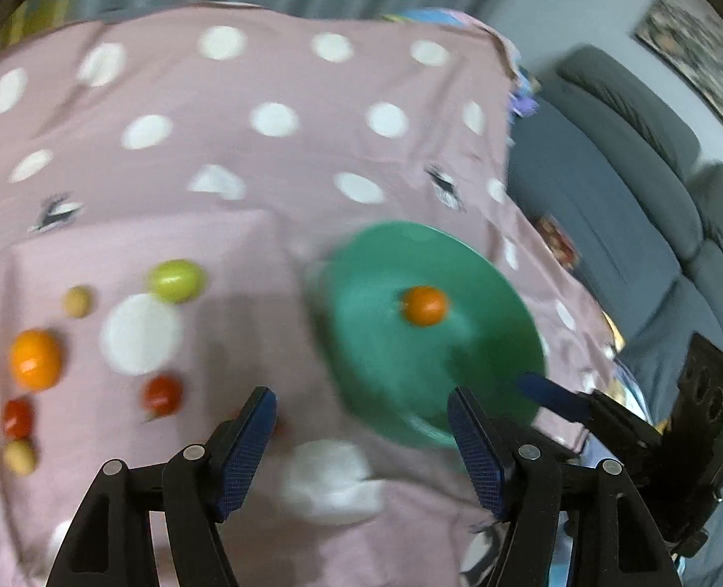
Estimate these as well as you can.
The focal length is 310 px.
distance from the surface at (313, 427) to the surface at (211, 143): 38.3 centimetres
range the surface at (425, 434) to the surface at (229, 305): 17.8 centimetres
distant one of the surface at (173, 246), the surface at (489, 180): the surface at (489, 180)
